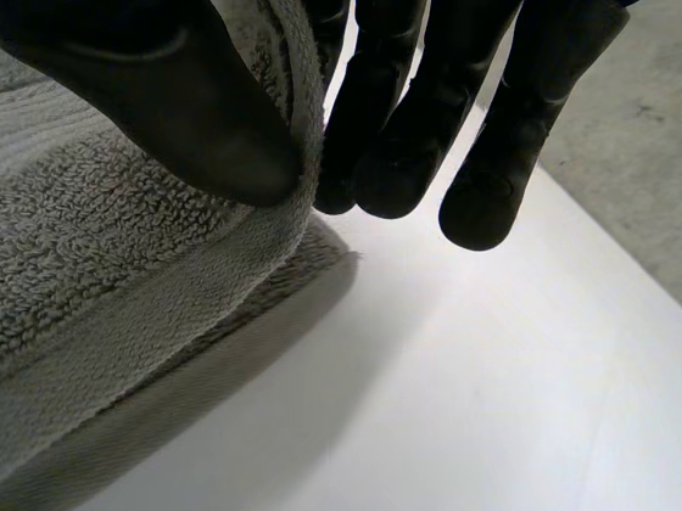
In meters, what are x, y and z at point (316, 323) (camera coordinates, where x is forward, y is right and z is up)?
(0.207, -0.011, -0.029)

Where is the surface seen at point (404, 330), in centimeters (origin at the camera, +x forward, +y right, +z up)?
(23.3, 3.1, -3.6)

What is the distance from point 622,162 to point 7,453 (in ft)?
1.843

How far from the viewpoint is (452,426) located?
0.212m

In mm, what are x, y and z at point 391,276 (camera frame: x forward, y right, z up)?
(254, 26, -11)

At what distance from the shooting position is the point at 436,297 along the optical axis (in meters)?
0.264

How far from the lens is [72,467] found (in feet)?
0.424

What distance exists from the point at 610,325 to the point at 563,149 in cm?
23.1

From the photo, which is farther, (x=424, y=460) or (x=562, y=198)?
(x=562, y=198)

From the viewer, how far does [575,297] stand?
376mm

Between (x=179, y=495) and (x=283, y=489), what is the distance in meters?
0.033

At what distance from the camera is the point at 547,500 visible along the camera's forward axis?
0.219 m

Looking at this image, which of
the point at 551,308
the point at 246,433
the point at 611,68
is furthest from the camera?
the point at 611,68

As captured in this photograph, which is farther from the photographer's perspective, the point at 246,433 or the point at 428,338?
the point at 428,338

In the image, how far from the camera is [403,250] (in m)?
0.276

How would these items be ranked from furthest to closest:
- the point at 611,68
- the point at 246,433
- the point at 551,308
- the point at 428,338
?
the point at 611,68, the point at 551,308, the point at 428,338, the point at 246,433

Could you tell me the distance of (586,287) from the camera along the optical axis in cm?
40.2

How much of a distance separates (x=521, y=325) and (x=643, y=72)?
0.335 metres

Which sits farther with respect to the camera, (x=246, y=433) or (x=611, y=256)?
(x=611, y=256)

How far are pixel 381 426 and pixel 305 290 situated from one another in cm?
6.6

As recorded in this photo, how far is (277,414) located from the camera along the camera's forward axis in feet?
0.551

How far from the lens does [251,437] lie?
0.158m

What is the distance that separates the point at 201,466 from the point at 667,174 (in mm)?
527
